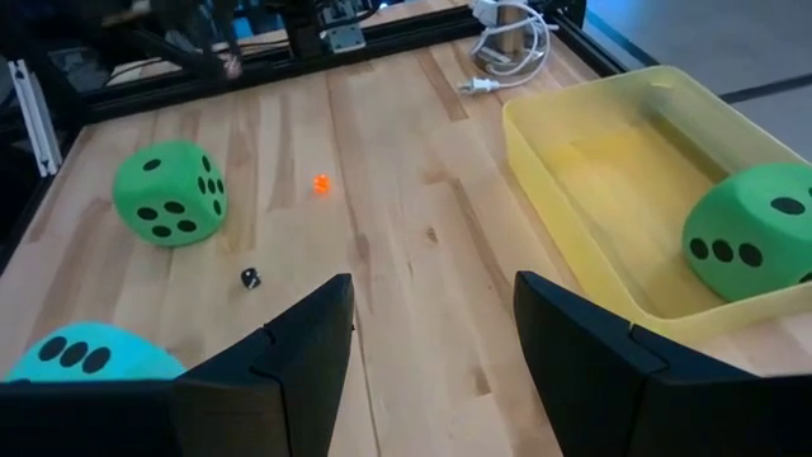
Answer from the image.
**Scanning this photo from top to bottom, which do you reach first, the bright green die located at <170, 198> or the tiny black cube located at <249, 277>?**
the bright green die

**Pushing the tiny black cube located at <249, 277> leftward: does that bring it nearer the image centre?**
no

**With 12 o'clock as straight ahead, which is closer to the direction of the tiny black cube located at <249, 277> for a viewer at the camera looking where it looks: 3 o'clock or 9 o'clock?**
9 o'clock

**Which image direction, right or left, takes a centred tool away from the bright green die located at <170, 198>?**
right

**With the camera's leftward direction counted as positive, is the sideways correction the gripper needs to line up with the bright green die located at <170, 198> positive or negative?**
positive

